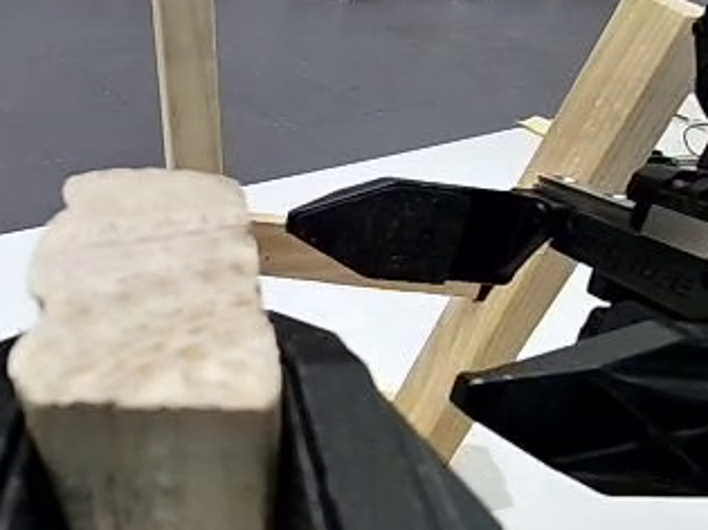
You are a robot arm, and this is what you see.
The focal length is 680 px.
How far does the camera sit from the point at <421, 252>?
206 millimetres
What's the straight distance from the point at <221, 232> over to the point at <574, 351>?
82 millimetres
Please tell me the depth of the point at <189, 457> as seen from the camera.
65 millimetres
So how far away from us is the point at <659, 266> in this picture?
188 millimetres
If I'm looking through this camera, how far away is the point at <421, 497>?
65 millimetres
